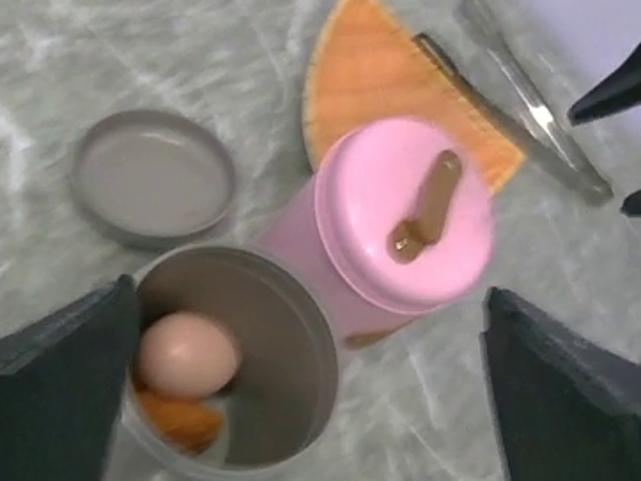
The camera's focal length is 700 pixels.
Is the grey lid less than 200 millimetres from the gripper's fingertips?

nope

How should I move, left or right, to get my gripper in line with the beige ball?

left

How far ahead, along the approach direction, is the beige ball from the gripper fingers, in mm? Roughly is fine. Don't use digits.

ninety-seven millimetres

